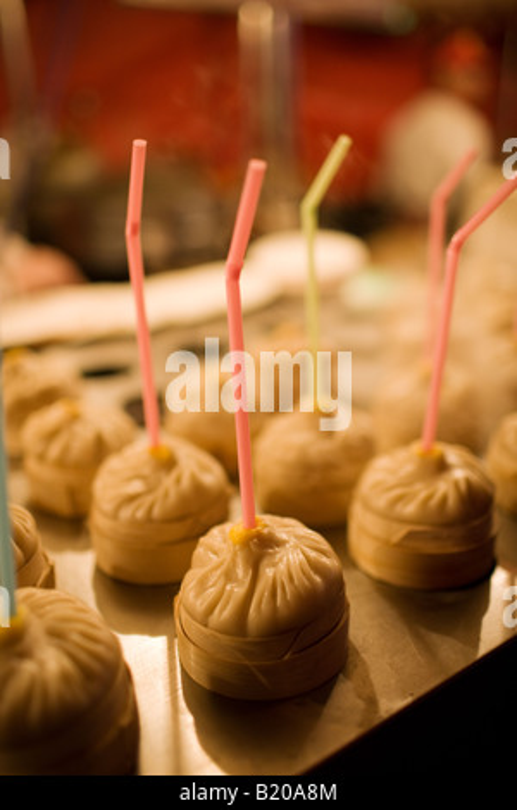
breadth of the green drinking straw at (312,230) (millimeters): 6
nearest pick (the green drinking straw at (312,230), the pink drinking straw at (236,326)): pink drinking straw
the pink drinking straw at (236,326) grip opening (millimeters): 5
